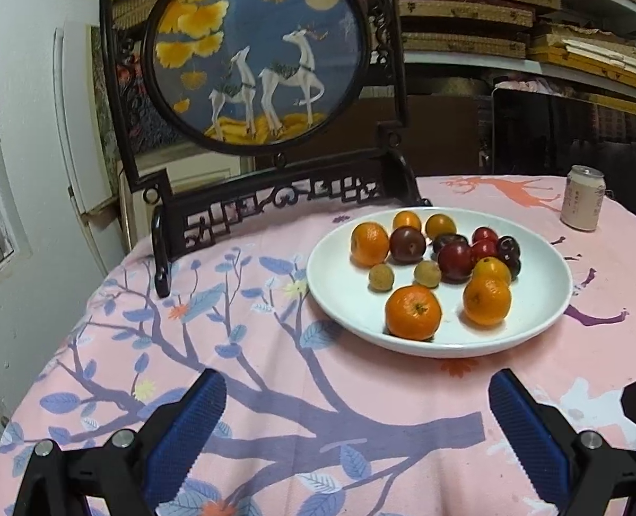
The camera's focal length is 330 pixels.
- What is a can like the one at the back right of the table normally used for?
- It is normally used to hold a drink.
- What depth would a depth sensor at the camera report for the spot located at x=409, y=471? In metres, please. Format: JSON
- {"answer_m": 0.155}
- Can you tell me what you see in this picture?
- A white plate of assorted fruit sits on a pink patterned tablecloth, with a dark ornate framed picture of two white deer behind it, a can to the right, and gripper fingers in the foreground.
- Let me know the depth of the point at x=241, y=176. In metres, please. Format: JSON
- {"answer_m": 0.423}
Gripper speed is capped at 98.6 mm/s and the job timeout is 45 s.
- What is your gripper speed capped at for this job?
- My gripper speed is capped at 98.6 mm/s.
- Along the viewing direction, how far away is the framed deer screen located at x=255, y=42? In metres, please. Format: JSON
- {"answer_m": 0.345}
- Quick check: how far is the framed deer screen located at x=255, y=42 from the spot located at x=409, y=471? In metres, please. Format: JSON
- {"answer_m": 0.463}
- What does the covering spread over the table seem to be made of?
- Printed fabric
